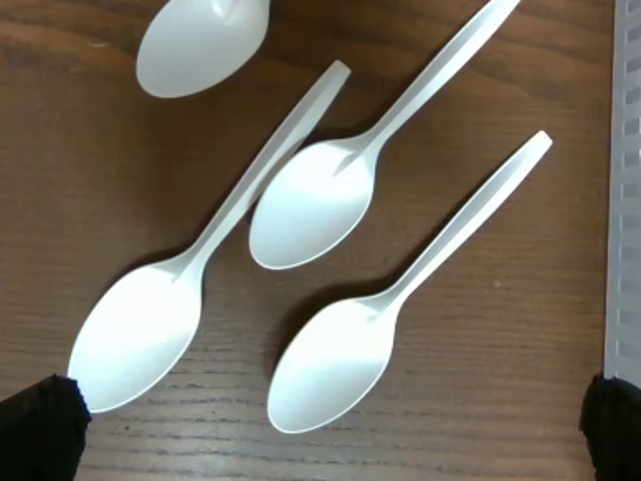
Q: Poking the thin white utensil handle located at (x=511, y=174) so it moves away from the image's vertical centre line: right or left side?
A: left
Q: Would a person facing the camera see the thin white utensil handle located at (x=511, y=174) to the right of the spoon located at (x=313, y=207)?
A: no
